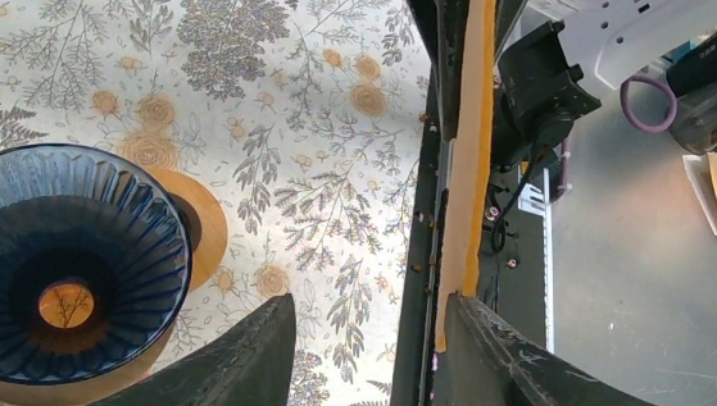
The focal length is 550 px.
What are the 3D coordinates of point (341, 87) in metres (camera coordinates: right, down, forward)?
(-0.016, -0.114, 0.559)

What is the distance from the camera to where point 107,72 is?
0.470 meters

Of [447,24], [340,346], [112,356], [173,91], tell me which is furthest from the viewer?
[173,91]

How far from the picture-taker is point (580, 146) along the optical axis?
66.3 centimetres

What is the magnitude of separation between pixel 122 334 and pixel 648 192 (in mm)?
645

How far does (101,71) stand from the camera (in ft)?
1.534

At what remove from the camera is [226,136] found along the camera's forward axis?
487mm

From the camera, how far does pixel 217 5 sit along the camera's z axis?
545 mm

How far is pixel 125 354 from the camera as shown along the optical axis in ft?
0.690

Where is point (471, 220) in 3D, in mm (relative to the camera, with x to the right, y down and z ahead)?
(30, 5, 143)

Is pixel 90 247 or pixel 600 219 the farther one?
pixel 600 219

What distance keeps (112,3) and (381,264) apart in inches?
12.97

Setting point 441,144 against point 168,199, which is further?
point 441,144

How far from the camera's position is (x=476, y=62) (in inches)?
6.13

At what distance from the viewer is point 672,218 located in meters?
0.676

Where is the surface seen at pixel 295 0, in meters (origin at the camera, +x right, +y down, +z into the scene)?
(-0.064, -0.209, 0.587)

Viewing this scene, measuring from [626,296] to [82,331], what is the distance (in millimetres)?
538

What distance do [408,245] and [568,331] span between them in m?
0.188

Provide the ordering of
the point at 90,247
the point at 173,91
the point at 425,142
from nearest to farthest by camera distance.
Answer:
the point at 90,247 → the point at 173,91 → the point at 425,142

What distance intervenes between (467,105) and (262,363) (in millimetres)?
93

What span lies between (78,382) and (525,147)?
17.66 inches

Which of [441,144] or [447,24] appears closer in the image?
[447,24]

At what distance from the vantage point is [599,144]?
2.229 feet
